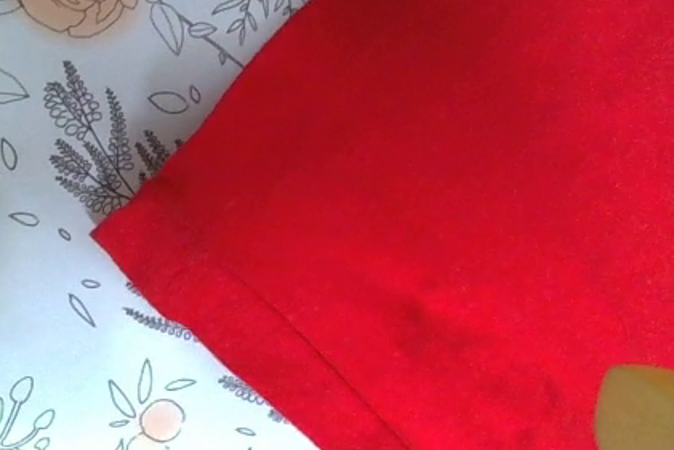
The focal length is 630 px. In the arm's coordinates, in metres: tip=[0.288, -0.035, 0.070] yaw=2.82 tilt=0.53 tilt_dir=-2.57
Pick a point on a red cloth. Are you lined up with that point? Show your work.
Red cloth: pixel (485, 184)
Where the gripper would land: (199, 306)
Error right in the picture: about 0.079 m
Error up in the picture: about 0.026 m
Picture right, in the arm's axes = (cos(yaw), sin(yaw)) = (cos(2.82), sin(2.82)) = (-0.949, 0.316)
Picture up, in the arm's axes = (-sin(yaw), cos(yaw)) = (-0.316, -0.949)
Move = error right * picture right + error up * picture up = 0.079 * (-0.949, 0.316) + 0.026 * (-0.316, -0.949) = (-0.083, 0.000) m
New position = tip + move = (0.288, -0.035) + (-0.083, 0.000) = (0.205, -0.035) m
Length of the move = sqrt((-0.083)^2 + 0.000^2) = 0.083 m
Lined up (within 0.02 m)? 0.083 >= 0.02, so no
